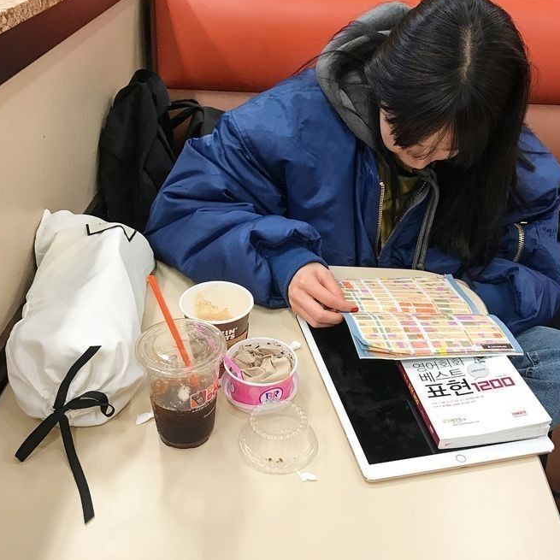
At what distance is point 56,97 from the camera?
1.05 metres

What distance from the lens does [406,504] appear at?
2.26ft

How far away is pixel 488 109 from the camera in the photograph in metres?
0.96

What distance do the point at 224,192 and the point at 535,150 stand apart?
0.67 m

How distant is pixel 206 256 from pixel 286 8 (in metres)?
0.90

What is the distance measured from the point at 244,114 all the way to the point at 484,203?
0.50 meters

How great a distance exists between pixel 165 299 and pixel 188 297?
0.43 ft

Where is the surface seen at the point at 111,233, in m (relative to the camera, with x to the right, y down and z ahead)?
(-0.27, -0.07, 0.95)

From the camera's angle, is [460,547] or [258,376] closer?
[460,547]

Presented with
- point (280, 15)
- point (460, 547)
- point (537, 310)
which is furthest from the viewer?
point (280, 15)

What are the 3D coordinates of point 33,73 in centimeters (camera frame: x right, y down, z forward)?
(-39, -32, 95)

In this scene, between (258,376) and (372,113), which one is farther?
(372,113)

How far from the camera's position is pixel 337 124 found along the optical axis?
3.74 feet

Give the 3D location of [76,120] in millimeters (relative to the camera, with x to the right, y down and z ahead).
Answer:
(-397, -310, 1179)

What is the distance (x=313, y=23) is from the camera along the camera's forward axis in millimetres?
1600

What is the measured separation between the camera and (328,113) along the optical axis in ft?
3.74

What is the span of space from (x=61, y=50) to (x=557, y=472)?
130cm

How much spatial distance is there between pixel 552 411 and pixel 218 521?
2.29 ft

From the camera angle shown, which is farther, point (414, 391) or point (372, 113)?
point (372, 113)

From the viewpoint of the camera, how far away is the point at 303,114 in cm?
113

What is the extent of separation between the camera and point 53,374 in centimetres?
74

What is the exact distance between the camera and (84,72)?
120 centimetres

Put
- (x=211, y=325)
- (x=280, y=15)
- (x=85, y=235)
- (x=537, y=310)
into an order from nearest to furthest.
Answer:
(x=211, y=325), (x=85, y=235), (x=537, y=310), (x=280, y=15)
